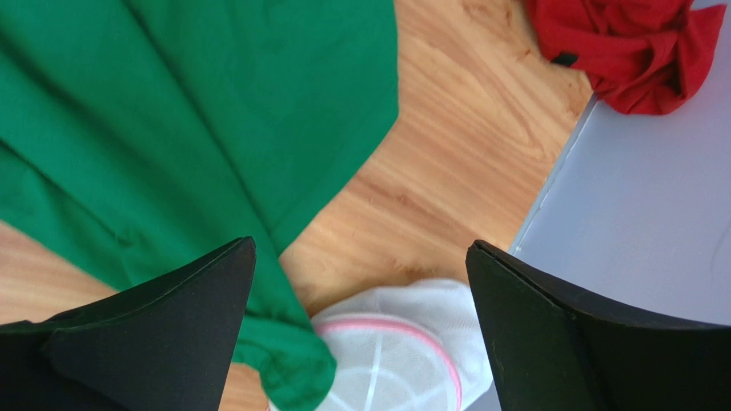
Q1. dist the spot at pixel [515, 326] to the spot at pixel [109, 321]? (Unit: cm) Answer in JSON.
A1. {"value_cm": 9.8}

Q2. Please tell me the depth of the spot at pixel [117, 389] as seen from the camera. (Unit: cm) Answer in JSON.
A2. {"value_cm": 6.8}

Q3. What distance is the spot at pixel [641, 62] from the camera at? (Unit: cm) Answer in JSON.
A3. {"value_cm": 33.5}

Q4. Determine whether the spot at pixel [109, 321] or the spot at pixel [515, 326] is closer to the camera. Answer in JSON.
A4. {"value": "spot at pixel [109, 321]"}

Q5. the depth at the spot at pixel [154, 220]? (Unit: cm) Answer in JSON.
A5. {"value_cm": 23.7}

Q6. Find the depth of the spot at pixel [543, 80]. (Unit: cm) Answer in JSON.
A6. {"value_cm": 34.8}

Q7. Give the depth of the spot at pixel [444, 333] relative to the camera. (Unit: cm) Answer in JSON.
A7. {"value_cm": 32.0}

Q8. how far is the spot at pixel [641, 62] from the spot at pixel [543, 80] in real life
(Unit: cm) Answer in JSON.
A8. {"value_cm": 8.6}

